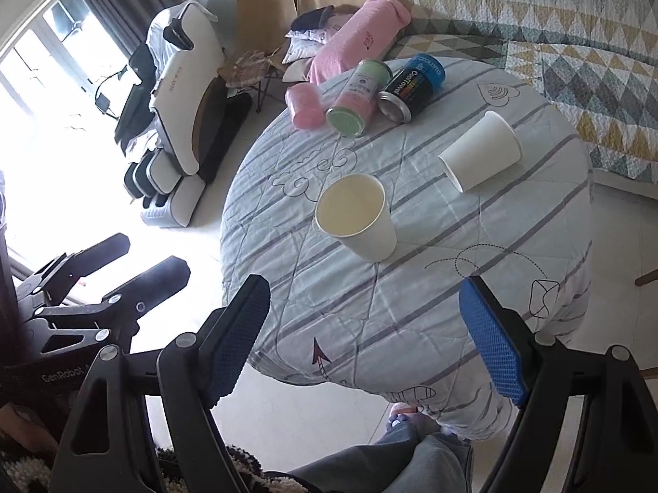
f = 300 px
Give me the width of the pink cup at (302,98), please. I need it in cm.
roughly 5.6cm
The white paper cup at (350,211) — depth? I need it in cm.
roughly 29.2cm
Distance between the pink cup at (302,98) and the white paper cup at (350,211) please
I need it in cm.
roughly 29.0cm
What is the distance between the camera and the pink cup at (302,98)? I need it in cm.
roughly 49.0cm
